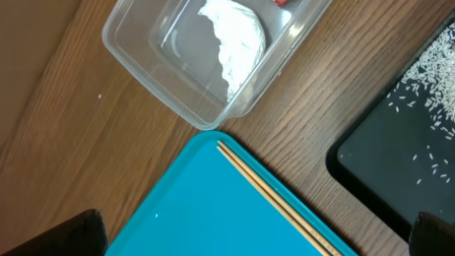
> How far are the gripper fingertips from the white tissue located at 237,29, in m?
The fingertips are 0.325m from the white tissue located at 237,29.
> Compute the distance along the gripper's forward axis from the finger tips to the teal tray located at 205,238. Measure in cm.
26.8cm in the pointing direction.
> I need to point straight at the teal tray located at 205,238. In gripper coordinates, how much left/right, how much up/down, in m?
The alignment correction needed for the teal tray located at 205,238 in the tool frame is 0.075m to the left and 0.286m down.
